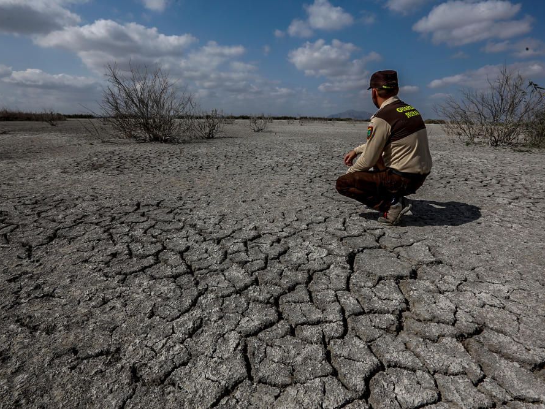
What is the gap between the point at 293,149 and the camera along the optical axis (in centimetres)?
626

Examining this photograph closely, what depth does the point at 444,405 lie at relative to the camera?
3.43 ft

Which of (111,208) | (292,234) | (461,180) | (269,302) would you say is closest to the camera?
(269,302)

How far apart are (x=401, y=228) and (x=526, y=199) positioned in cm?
167

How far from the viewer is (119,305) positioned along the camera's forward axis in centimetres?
153

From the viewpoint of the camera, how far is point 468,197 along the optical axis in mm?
3198

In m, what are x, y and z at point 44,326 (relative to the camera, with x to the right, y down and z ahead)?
(-1.03, 0.55, 1.38)

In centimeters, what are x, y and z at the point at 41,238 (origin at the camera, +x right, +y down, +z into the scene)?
(-163, 24, 217)

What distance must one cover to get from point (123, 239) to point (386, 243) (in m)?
1.86

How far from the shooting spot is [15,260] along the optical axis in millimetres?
1890

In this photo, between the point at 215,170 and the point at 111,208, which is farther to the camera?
the point at 215,170

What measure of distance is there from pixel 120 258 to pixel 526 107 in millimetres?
7972

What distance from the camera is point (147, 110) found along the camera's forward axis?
6.94 metres

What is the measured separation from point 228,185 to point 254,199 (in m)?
0.64

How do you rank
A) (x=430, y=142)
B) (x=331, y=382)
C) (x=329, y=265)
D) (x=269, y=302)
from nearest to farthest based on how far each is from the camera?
(x=331, y=382) < (x=269, y=302) < (x=329, y=265) < (x=430, y=142)

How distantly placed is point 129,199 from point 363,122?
75.0ft

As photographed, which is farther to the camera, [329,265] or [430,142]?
[430,142]

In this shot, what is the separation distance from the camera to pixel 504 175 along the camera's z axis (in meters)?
4.10

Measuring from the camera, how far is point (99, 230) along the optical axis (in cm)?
232

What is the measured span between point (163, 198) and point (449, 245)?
8.24ft

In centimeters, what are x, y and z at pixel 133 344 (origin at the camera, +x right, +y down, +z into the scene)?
(-59, 59, 130)

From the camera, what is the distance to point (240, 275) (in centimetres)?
178

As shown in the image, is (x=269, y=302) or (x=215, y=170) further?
(x=215, y=170)
